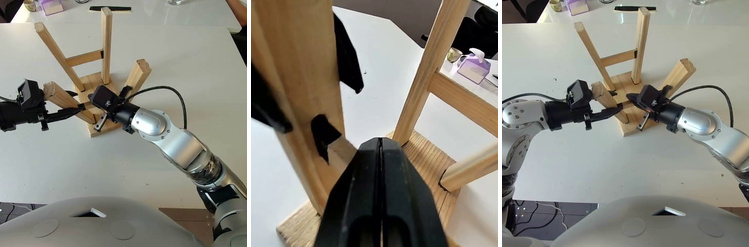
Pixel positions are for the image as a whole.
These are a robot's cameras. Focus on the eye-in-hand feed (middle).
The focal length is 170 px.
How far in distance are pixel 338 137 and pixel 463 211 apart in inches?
8.68

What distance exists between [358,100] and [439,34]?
0.609 ft

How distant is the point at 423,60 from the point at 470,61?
0.549 m

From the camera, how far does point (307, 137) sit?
99mm

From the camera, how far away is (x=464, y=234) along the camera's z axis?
0.642 feet

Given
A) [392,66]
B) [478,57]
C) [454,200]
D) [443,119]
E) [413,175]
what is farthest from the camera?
[478,57]

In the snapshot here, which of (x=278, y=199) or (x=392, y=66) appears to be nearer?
(x=278, y=199)

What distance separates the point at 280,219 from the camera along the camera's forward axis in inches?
6.30

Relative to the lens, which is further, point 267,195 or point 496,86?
point 496,86

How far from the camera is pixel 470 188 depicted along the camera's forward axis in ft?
0.820

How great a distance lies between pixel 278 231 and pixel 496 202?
29.4 cm

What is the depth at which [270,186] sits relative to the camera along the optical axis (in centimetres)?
17.9

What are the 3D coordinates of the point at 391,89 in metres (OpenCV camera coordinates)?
(0.039, -0.079, 0.385)

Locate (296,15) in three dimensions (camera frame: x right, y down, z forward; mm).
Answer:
(-30, -42, 68)

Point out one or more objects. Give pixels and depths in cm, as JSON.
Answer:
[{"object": "held leg", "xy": [296, 73], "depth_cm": 7.9}, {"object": "board", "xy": [425, 155], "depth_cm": 26.2}]

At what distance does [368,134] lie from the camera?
26.7cm

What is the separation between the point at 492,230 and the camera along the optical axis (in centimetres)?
20.9

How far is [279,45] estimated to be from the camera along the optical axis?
0.069 metres
